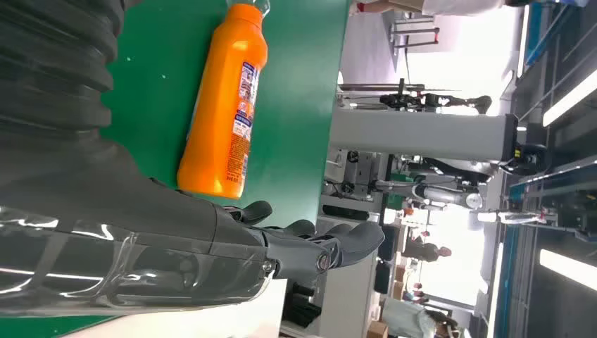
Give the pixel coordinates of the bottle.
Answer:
(226, 105)

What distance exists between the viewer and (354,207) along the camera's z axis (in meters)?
2.201

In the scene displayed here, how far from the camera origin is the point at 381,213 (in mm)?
2145
